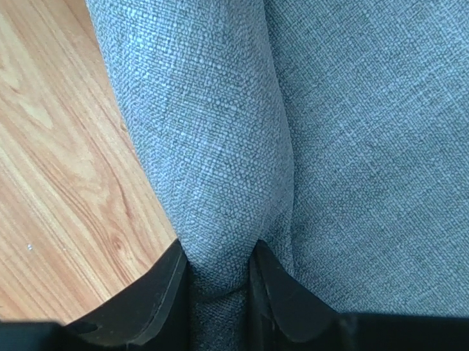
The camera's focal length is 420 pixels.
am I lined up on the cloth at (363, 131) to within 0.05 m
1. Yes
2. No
2. No
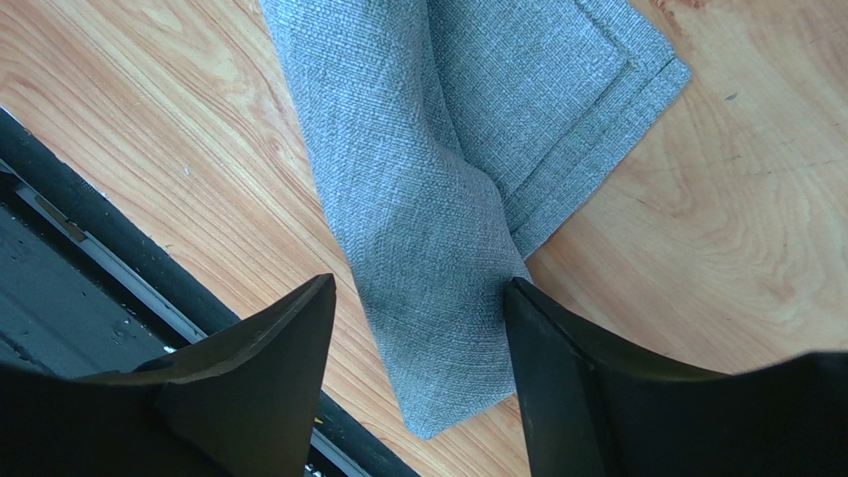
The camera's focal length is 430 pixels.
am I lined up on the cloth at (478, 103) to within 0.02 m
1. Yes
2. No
2. No
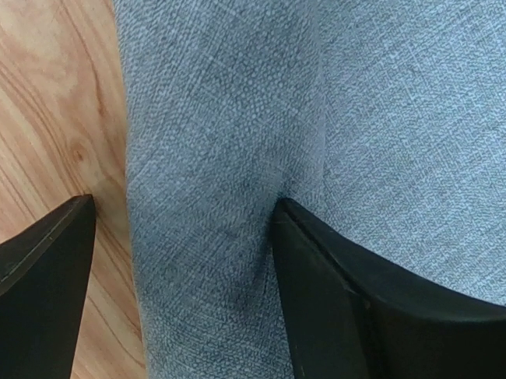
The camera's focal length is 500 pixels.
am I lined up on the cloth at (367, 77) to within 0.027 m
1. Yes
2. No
2. No
